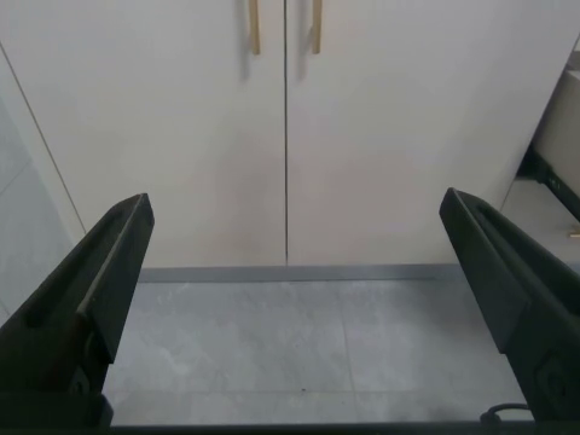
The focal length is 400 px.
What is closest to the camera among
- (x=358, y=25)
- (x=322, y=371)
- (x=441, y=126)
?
(x=358, y=25)

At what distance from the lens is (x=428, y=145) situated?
2.174 ft

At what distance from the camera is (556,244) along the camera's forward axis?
0.833 metres

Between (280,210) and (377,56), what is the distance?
0.317m

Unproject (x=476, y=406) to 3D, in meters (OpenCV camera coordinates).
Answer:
(0.349, 0.356, 0.741)

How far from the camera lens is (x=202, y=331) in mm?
835

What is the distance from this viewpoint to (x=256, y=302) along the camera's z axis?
900 mm

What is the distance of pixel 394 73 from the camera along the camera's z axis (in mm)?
577

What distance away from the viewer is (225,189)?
2.303ft

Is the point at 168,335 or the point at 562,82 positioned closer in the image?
the point at 562,82

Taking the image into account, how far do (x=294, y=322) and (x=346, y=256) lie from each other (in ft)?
0.610

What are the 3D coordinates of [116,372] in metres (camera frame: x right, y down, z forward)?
(-0.347, 0.310, 0.751)

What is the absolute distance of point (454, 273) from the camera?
0.944 m

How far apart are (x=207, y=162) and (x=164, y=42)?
200 millimetres

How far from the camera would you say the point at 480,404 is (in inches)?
29.33

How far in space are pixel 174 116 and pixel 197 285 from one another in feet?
1.513

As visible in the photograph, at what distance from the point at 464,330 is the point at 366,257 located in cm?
26.5

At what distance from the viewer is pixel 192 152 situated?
646 millimetres

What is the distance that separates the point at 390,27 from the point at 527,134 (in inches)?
12.03

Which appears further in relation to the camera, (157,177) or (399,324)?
(399,324)

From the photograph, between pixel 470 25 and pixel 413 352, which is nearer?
pixel 470 25

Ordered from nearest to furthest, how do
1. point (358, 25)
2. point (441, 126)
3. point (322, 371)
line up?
point (358, 25) < point (441, 126) < point (322, 371)

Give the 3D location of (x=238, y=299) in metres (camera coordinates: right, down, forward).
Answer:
(-0.123, 0.191, 0.907)
